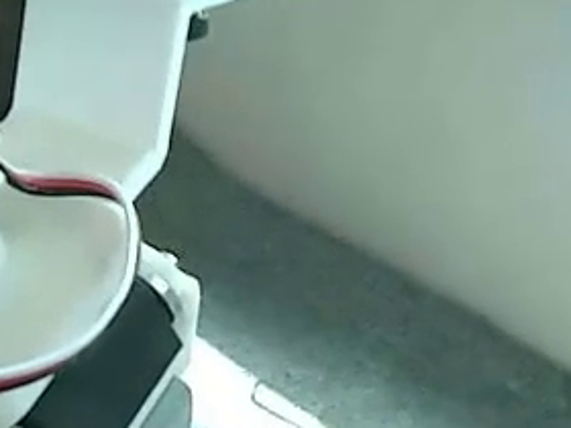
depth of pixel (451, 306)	0.59 m
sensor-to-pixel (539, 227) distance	0.53 m
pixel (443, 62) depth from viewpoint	0.54 m
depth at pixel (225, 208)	0.68 m
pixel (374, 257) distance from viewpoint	0.64 m
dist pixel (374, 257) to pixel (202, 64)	0.20 m
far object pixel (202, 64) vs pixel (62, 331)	Pixel (202, 64)
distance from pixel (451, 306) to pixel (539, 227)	0.09 m
